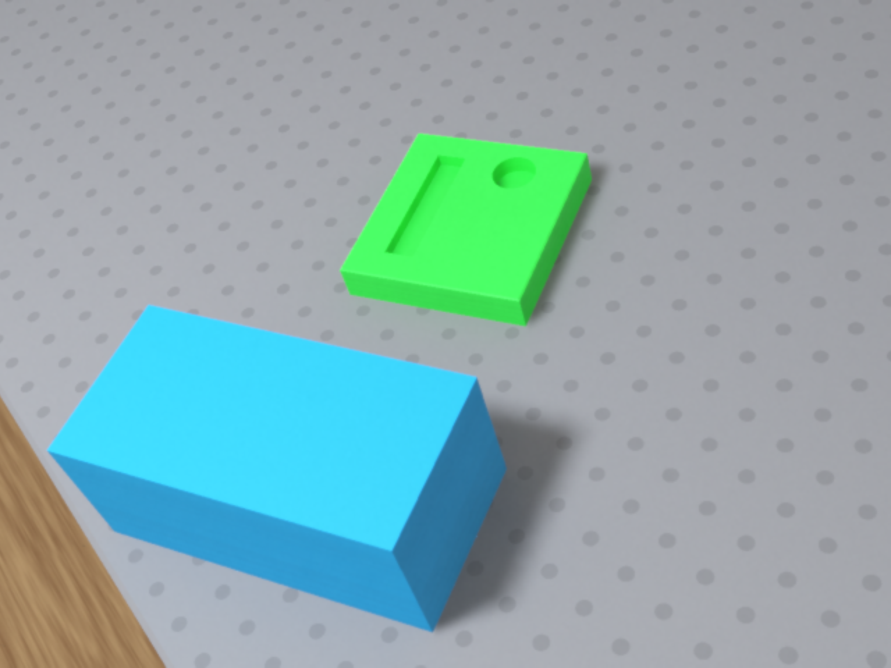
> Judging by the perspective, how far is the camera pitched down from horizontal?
49°
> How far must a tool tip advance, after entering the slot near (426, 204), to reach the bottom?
0.4 cm
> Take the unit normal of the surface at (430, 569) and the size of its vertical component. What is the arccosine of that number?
90°
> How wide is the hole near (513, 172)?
1.5 cm
